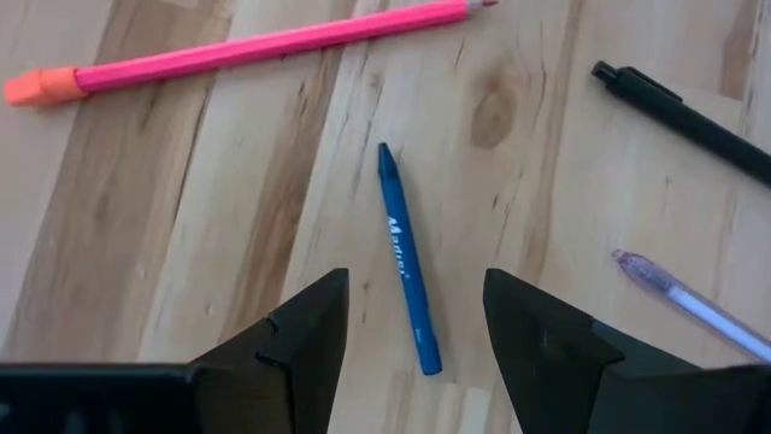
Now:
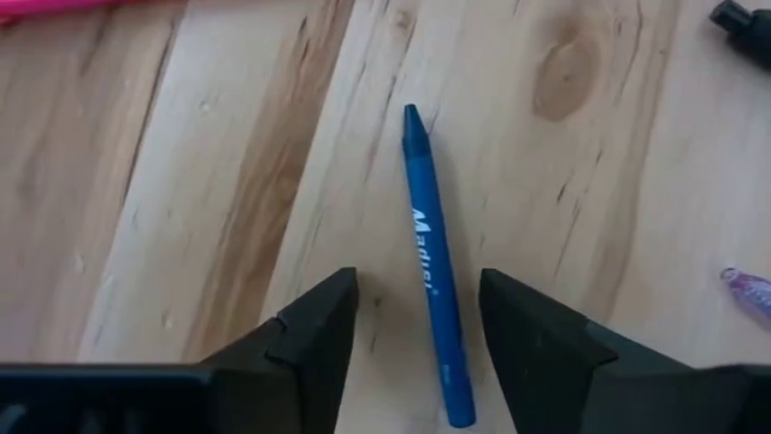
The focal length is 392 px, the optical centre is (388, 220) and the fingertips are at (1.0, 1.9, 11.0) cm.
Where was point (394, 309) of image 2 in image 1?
[378, 291]
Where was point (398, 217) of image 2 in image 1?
[377, 223]
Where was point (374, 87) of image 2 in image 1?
[355, 130]
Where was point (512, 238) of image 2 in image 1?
[462, 234]
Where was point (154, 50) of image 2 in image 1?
[194, 110]
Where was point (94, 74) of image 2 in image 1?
[150, 129]
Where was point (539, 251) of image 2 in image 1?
[482, 243]
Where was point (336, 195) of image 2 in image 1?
[331, 210]
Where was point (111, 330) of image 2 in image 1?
[167, 319]
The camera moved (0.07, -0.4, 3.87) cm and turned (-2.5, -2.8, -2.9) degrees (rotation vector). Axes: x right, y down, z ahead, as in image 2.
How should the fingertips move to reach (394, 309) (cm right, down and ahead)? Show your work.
Match in image 1: (378, 291)
Lens distortion: small
With the camera's turn undone = (378, 291) rotated by (2.5, 2.8, 2.9) degrees = (394, 273)
Disparity in y = 273 − 309 = -36 px
Pixels from centre = 273 − 220 = 53 px
Depth = (focal length × move down − pixels from centre × move ahead) ÷ disparity = (392 × (-0.4) − 53 × 3.87) ÷ (-36) = (-156.8 − 205.11) ÷ (-36) = -361.91 ÷ (-36) = 10.1 cm
Right of the camera = (x − centre x) × depth ÷ focal length = (394 − 388) × 10.1 ÷ 392 = 0.2 cm
Down from the camera = (y − centre y) × depth ÷ focal length = (309 − 220) × 10.1 ÷ 392 = 2.3 cm
Offset = (right, down, depth) − fingertips = (0.2, 2.3, 10.1) − (1.0, 1.9, 11.0) = (-0.8, 0.4, -0.9) cm
Is that point where the fingertips would close? yes
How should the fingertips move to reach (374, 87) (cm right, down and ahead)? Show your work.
Match in image 1: (355, 130)
Lens distortion: small
With the camera's turn undone = (355, 130) rotated by (2.5, 2.8, 2.9) degrees = (379, 111)
Disparity in y = 111 − 87 = 24 px
Pixels from centre = 111 − 220 = -109 px
Depth = (focal length × move down − pixels from centre × move ahead) ÷ disparity = (392 × (-0.4) − (-109) × 3.87) ÷ 24 = (-156.8 − (-421.83)) ÷ 24 = 265.03 ÷ 24 = 11.0 cm
Right of the camera = (x − centre x) × depth ÷ focal length = (374 − 388) × 11.0 ÷ 392 = -0.4 cm
Down from the camera = (y − centre y) × depth ÷ focal length = (87 − 220) × 11.0 ÷ 392 = -3.7 cm
Offset = (right, down, depth) − fingertips = (-0.4, -3.7, 11.0) − (1.0, 1.9, 11.0) = (-1.4, -5.6, 0.0) cm
Is that point where the fingertips would close? no
